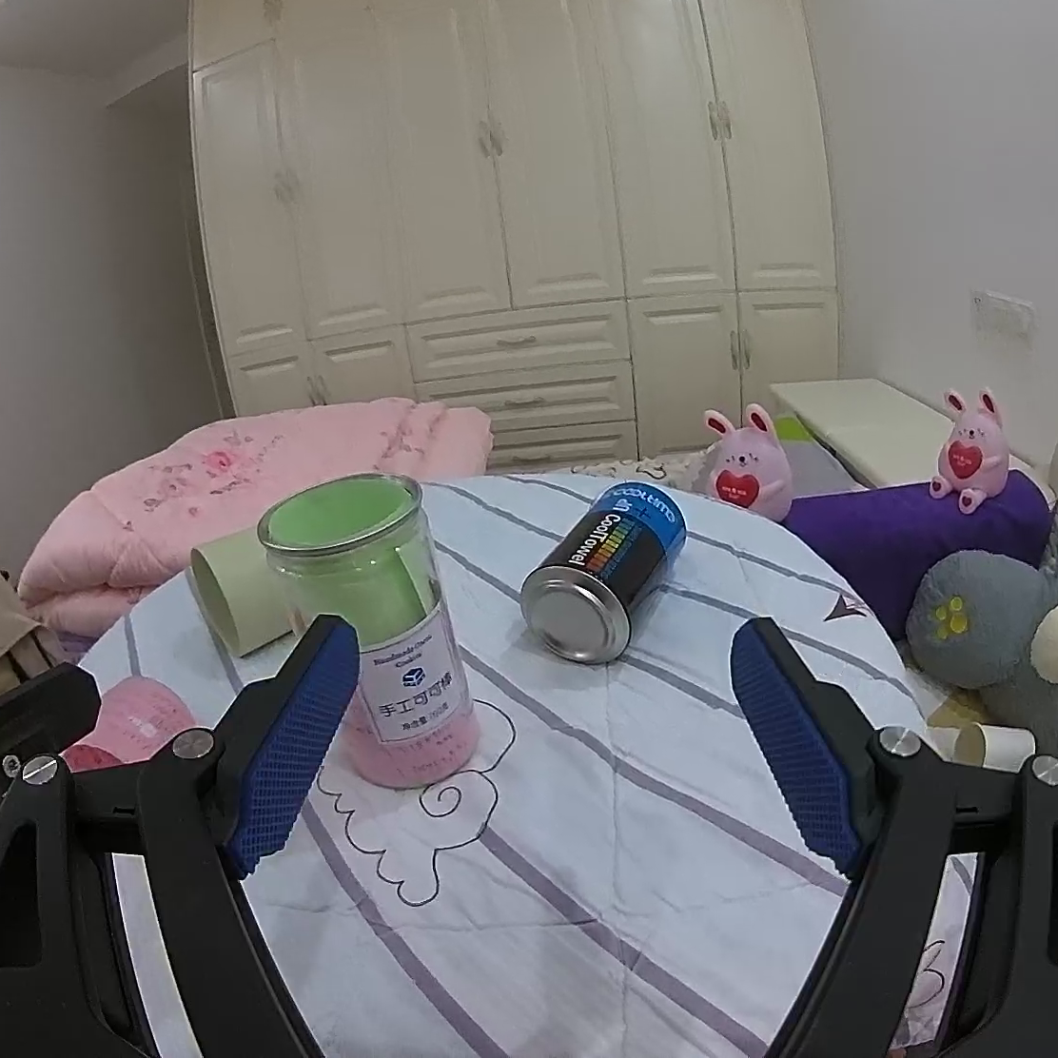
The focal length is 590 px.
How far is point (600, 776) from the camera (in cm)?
23.5
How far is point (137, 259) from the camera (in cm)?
261.2
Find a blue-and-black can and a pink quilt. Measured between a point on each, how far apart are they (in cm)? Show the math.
Blue-and-black can: pixel (581, 596), depth ≈ 29.4 cm
Pink quilt: pixel (127, 536), depth ≈ 88.9 cm
Offset in the image plane ≈ 79.0 cm
Depth offset = 88.9 - 29.4 = 59.5 cm
Total distance = √(offset in the image plane² + depth offset²) = √(79.0² + 59.5²) = 98.9 cm
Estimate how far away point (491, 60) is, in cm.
167.9
